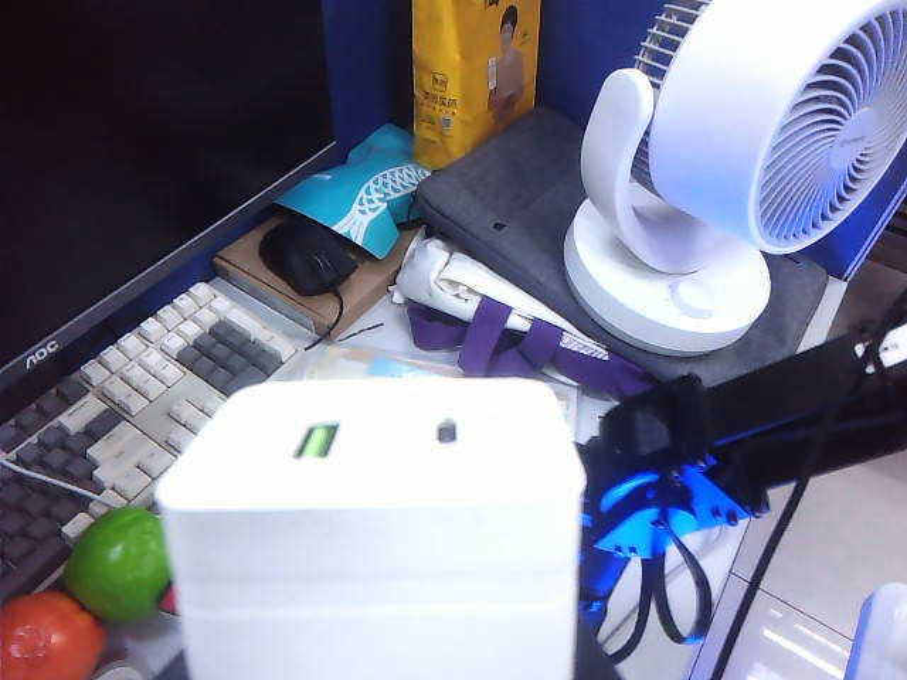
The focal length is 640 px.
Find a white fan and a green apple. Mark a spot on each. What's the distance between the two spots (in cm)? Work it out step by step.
White fan: at (754, 123), depth ≈ 42.9 cm
Green apple: at (118, 573), depth ≈ 43.7 cm
Difference across the image ≈ 52.2 cm
Depth difference = 43.7 - 42.9 = 0.8 cm
Distance = sqrt(difference across the image^2 + depth difference^2) = sqrt(52.2^2 + 0.8^2) = 52.2 cm
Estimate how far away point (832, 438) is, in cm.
27.2
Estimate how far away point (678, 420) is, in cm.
31.2
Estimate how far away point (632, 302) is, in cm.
59.5
